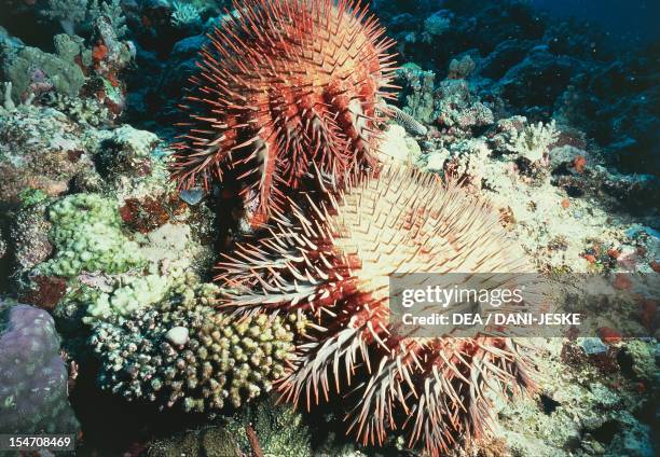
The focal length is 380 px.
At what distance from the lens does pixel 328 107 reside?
317cm

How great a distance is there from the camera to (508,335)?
8.99 ft

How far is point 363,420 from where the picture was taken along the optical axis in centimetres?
268

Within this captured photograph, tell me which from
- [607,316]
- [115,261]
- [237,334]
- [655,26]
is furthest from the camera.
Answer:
[655,26]

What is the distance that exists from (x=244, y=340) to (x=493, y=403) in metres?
2.45

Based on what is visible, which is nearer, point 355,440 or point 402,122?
point 355,440

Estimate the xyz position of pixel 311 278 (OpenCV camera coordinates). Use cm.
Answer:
(-14, 37, 275)

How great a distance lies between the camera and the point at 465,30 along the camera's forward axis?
10797 mm

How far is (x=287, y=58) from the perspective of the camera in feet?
9.87

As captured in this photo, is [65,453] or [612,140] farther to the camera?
[612,140]

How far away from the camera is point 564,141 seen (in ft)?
22.1

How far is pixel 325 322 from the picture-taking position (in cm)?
290

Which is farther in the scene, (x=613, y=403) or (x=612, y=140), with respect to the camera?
(x=612, y=140)

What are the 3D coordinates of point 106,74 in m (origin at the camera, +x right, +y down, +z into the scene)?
(-3.13, -2.15, 5.26)

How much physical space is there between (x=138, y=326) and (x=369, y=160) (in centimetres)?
245

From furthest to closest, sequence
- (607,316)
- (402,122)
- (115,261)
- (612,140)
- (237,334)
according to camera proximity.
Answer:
(612,140) > (402,122) > (607,316) > (115,261) > (237,334)

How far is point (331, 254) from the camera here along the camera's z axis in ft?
9.18

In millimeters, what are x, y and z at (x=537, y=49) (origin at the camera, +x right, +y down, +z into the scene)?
(5170, -4471, 9352)

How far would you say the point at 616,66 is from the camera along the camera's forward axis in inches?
364

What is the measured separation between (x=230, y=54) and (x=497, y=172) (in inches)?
149

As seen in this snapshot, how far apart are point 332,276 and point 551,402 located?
2737 mm

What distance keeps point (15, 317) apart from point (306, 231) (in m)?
2.61

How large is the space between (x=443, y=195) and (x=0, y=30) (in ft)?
25.2
